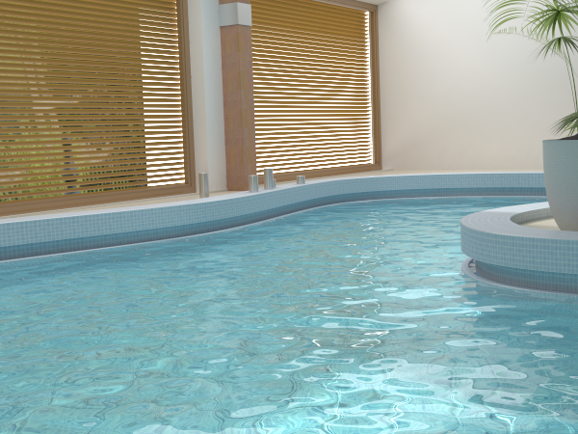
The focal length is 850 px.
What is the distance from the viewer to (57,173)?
9.74m

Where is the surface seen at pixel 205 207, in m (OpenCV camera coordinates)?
(-0.86, -0.10, 8.81)

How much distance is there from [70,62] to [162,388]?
7120mm

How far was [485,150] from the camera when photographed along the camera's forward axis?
578 inches

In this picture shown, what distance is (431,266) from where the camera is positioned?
626 centimetres

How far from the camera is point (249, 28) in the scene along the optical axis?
37.4ft

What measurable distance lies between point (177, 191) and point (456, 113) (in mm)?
5988

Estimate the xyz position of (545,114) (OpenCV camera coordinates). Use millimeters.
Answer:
(4232, -1692, 14037)

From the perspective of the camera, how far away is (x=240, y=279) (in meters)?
6.03

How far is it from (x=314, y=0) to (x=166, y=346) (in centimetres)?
1058

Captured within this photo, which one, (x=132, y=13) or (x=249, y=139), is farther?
(x=249, y=139)

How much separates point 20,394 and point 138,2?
8.03 metres

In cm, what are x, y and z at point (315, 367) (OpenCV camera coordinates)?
(11, 65, 370)

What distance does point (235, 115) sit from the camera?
1137 centimetres

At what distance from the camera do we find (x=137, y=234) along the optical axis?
27.3 feet

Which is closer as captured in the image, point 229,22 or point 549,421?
point 549,421

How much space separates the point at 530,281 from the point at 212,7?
7157mm

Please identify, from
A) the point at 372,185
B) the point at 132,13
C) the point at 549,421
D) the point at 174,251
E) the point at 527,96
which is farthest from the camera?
the point at 527,96

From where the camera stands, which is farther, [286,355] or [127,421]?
[286,355]

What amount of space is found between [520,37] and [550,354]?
11.3 m

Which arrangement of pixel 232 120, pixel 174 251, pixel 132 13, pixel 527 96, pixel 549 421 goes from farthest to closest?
pixel 527 96, pixel 232 120, pixel 132 13, pixel 174 251, pixel 549 421

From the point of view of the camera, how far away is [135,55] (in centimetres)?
1073

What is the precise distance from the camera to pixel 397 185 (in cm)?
1233
